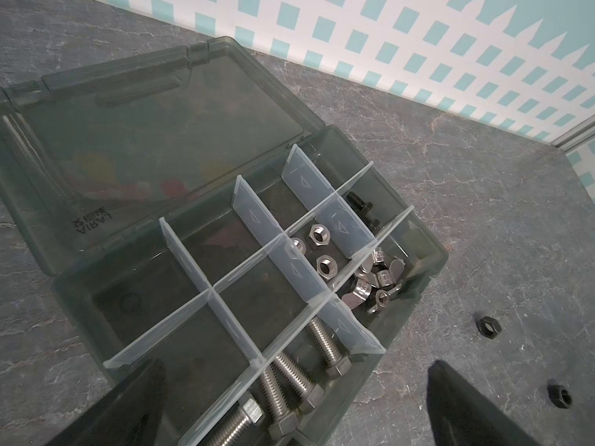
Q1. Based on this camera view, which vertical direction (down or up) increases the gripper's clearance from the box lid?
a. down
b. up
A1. a

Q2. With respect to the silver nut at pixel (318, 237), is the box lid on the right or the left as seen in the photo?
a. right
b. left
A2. b

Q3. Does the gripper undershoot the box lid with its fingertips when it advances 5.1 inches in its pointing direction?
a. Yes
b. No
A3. a

